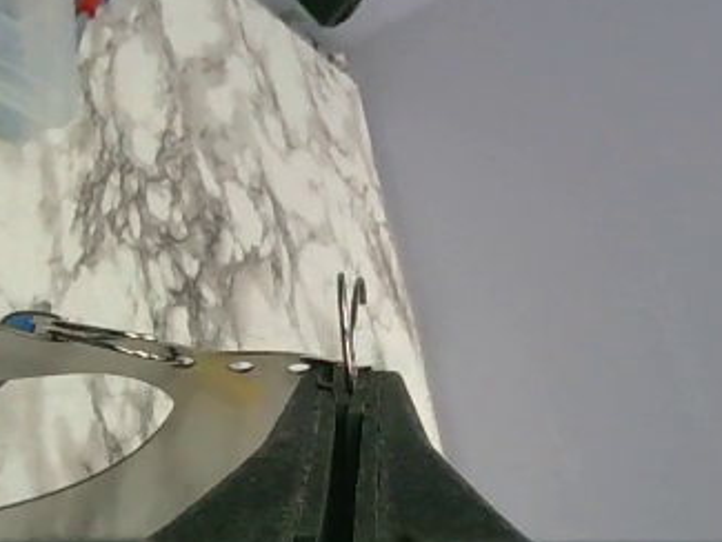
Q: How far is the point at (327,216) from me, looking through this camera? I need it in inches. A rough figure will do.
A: 31
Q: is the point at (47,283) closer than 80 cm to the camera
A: yes
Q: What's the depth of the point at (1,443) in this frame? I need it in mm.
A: 411
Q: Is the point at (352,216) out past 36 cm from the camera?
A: yes
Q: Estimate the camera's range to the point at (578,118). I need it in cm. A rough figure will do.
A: 83
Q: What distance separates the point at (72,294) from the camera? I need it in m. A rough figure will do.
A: 0.49
